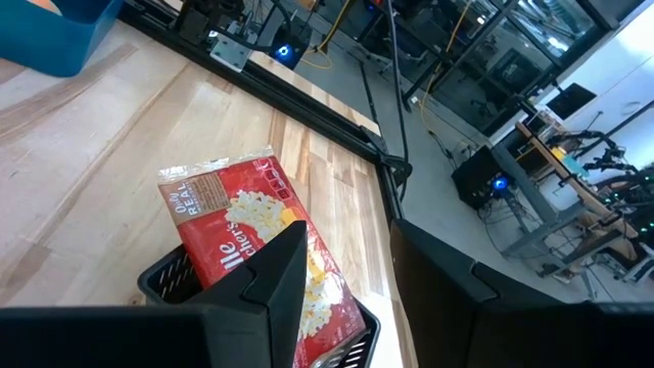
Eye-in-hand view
1. Which direction, right or left, would you tug the basket at (169, 282) to get it nearer the middle of the image?
Right
2. Which way should I slide the picture under the crop box to centre the basket at (169, 282), left or right?
Right
